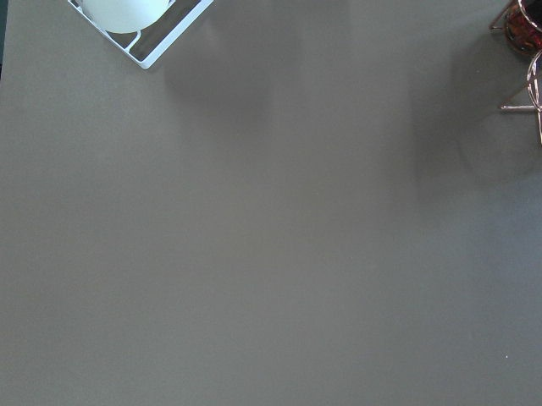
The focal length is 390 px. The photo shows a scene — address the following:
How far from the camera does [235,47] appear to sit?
1.404 feet

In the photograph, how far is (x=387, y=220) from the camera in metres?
0.39

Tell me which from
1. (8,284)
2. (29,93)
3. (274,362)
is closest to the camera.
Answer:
(274,362)

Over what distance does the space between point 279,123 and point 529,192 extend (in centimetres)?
25.8

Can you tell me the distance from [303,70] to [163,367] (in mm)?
333

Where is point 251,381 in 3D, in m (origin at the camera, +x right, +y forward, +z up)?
(-0.019, 0.373, -0.167)

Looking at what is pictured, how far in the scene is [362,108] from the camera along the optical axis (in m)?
0.41

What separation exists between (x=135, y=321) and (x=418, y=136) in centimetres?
33.9

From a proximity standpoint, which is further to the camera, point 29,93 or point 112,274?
point 29,93

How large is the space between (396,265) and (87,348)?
31.3cm

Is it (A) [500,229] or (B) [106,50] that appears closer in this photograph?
(A) [500,229]

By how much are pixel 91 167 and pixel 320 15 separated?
0.29m

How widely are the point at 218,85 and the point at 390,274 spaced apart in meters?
0.26

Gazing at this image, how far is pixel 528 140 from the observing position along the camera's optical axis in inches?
15.52

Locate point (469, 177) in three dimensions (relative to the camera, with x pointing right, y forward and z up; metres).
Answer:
(0.197, 0.392, 0.028)

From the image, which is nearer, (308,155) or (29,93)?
(308,155)

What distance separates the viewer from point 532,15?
365 mm

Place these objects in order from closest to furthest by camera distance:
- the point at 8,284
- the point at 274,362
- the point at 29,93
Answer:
the point at 274,362 → the point at 8,284 → the point at 29,93

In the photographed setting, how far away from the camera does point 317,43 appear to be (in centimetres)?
42.3

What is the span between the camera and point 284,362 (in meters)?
0.37

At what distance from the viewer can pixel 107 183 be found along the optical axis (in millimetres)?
411

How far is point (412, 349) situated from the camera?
0.37 meters

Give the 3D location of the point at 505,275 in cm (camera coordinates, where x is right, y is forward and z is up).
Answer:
(22.3, 37.5, -6.7)
